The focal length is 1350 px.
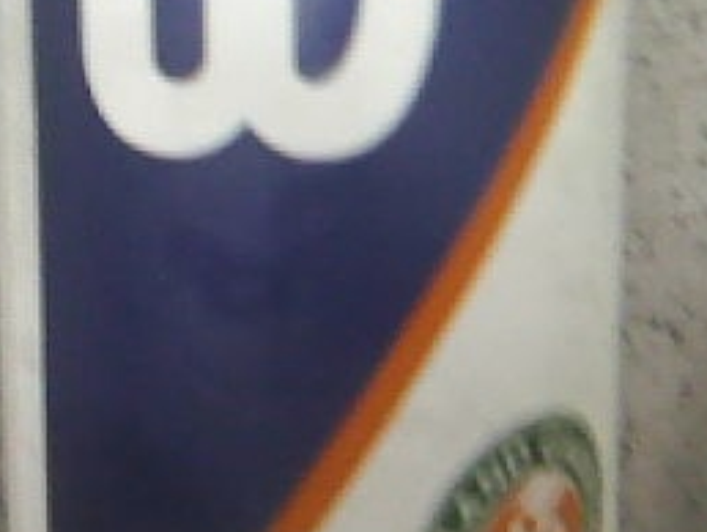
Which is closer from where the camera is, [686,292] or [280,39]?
[280,39]

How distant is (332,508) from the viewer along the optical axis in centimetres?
12.9

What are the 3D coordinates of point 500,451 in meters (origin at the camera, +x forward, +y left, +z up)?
(0.133, -0.014, -0.018)

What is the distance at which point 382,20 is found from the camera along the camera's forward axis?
11.8 centimetres

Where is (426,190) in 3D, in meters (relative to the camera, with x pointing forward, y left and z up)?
(0.123, -0.007, 0.007)

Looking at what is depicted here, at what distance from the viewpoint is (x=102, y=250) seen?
5.05 inches

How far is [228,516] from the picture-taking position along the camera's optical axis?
5.11 inches

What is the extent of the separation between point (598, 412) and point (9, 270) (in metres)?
0.06

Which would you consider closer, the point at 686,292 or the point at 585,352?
the point at 585,352

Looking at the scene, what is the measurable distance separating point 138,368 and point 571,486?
46mm

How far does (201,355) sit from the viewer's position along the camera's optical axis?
0.13 meters

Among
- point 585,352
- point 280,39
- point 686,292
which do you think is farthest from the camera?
point 686,292

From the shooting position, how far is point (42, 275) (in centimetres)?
13.5

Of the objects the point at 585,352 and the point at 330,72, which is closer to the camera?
the point at 330,72

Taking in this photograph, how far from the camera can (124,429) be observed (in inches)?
5.19

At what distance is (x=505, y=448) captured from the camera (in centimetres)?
13.4

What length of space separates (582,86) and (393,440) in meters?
0.04

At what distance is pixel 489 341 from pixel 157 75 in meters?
0.04

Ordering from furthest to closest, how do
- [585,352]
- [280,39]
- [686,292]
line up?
[686,292] → [585,352] → [280,39]

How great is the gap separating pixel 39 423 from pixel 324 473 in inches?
1.27

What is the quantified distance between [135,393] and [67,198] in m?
0.02

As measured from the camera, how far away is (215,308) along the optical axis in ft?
0.41

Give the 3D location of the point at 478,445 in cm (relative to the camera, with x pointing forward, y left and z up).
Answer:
(13.2, -1.2, -1.7)
